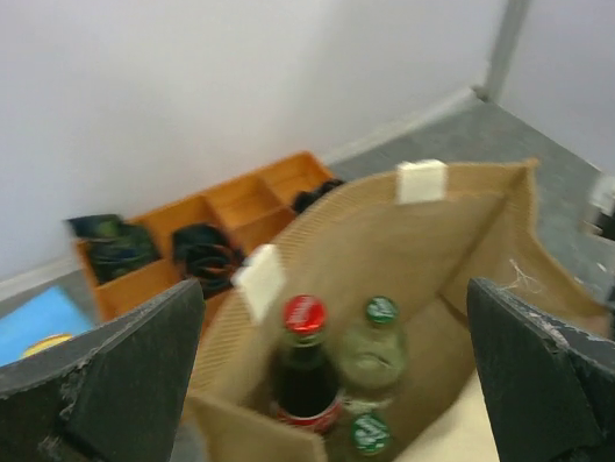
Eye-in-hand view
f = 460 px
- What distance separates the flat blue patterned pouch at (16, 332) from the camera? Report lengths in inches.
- 21.0 inches
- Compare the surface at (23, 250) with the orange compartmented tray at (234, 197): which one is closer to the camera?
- The surface at (23, 250)
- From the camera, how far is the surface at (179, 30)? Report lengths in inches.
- 19.5 inches
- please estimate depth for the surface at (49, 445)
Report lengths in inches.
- 2.9 inches
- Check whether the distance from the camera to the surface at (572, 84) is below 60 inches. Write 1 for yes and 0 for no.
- 1
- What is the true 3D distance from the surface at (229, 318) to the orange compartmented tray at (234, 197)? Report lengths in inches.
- 16.2 inches
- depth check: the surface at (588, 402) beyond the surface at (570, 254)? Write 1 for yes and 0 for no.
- 0
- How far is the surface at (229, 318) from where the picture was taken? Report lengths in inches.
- 10.6 inches
